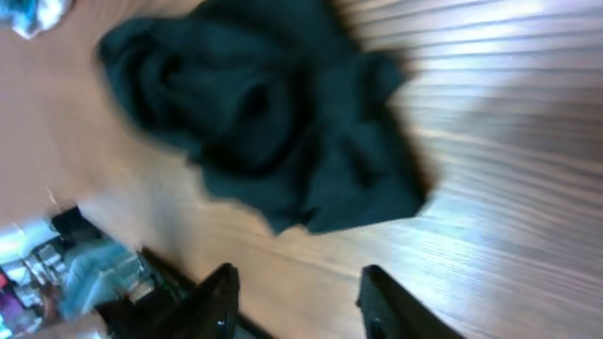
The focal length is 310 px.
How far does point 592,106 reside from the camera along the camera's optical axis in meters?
0.168

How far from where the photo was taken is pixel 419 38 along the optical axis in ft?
0.685

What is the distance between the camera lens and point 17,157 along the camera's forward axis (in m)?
0.822

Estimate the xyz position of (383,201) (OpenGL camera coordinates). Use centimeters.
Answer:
(6.3, -2.4, -22.6)

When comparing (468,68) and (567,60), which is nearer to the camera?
(567,60)

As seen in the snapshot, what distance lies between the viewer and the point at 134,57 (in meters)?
0.219

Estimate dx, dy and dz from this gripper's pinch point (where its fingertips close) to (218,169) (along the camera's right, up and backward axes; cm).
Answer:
(-5.9, 3.4, -13.1)

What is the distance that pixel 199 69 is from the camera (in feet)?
0.720

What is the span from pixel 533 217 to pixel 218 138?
0.743ft

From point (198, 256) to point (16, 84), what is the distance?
0.706m

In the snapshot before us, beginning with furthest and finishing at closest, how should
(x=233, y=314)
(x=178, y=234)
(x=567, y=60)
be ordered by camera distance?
1. (x=178, y=234)
2. (x=567, y=60)
3. (x=233, y=314)

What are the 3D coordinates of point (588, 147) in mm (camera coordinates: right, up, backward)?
(167, 12, -175)

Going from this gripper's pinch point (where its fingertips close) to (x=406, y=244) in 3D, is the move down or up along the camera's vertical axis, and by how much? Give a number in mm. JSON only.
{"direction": "down", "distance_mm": 33}

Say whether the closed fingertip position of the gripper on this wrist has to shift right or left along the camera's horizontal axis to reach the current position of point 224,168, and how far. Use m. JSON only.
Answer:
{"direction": "left", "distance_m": 0.055}

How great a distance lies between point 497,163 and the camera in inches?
8.12

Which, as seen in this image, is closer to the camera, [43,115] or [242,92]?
[242,92]

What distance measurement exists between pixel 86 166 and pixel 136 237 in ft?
0.793

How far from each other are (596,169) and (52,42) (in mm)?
872

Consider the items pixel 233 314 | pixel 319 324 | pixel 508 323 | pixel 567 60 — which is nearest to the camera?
pixel 233 314

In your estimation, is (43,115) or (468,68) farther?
(43,115)

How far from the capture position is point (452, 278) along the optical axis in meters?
0.256

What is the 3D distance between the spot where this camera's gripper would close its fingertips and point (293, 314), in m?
0.372

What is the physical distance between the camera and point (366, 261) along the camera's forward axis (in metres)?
0.309

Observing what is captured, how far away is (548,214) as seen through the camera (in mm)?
198

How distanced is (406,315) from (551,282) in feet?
0.722

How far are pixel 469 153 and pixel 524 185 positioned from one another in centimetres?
3.8

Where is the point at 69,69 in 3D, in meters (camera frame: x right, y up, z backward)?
(-0.478, 0.207, -0.630)
